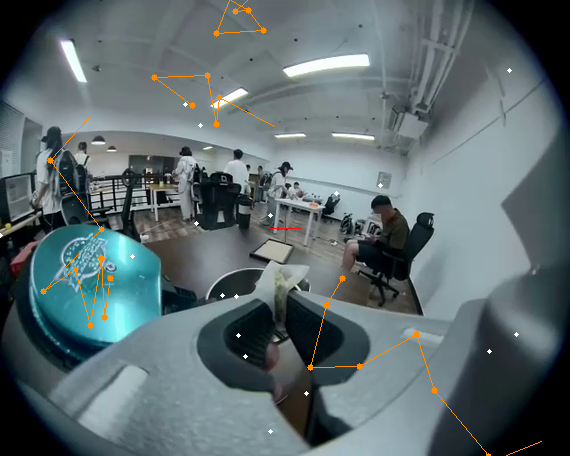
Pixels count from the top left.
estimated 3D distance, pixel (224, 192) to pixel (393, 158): 5.27m
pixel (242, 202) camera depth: 0.80m
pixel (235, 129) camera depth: 4.05m
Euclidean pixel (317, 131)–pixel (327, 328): 5.62m
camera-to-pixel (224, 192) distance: 1.58m
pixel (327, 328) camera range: 0.06m
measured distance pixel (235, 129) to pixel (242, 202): 4.81m
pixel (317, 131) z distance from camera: 4.25m
